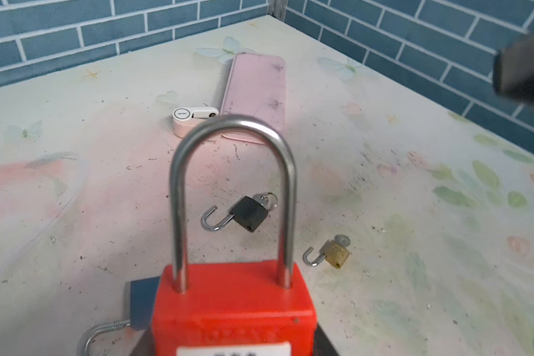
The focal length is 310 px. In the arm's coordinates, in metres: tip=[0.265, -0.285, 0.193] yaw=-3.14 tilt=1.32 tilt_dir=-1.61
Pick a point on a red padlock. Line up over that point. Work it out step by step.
Red padlock: pixel (233, 311)
Where the gripper would land: (227, 334)
Gap right in the image ≈ -0.003 m
Gap up in the image ≈ -0.005 m (measured in the arm's xy plane; from this camera angle, the point appears above the landing spot)
Image right, in the arm's axes = (cos(yaw), sin(yaw)) = (cos(-3.14), sin(-3.14)) = (-1.000, -0.002)
Image up, in the arm's axes = (-sin(yaw), cos(yaw)) = (0.002, -1.000)
Move = gap right × image right + gap up × image up = -0.003 × (-1.000, -0.002) + (-0.005) × (0.002, -1.000) = (0.003, 0.005) m
Target = tip + move = (0.265, -0.285) + (0.003, 0.005) = (0.268, -0.280) m
Length of the move = √(0.003² + 0.005²) = 0.006 m
Already lined up (within 0.02 m)? 0.006 < 0.02, so yes
